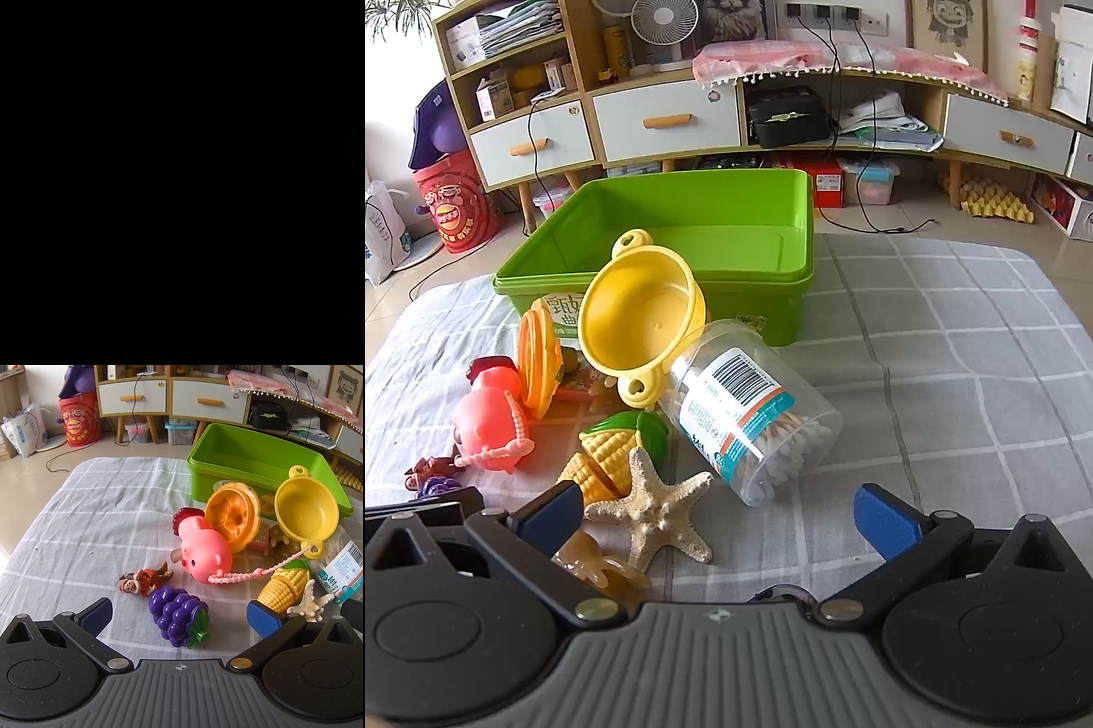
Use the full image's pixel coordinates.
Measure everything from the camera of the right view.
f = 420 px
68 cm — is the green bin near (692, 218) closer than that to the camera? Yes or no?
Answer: Yes.
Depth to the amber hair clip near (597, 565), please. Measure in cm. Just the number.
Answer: 17.4
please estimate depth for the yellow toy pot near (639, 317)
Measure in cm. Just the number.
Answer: 25.4
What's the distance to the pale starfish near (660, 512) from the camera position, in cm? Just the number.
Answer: 19.6
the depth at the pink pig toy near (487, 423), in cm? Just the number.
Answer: 21.9
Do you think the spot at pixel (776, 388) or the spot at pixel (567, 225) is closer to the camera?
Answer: spot at pixel (776, 388)
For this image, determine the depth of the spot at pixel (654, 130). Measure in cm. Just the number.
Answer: 94.5
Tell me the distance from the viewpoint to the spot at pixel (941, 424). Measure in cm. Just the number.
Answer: 24.5
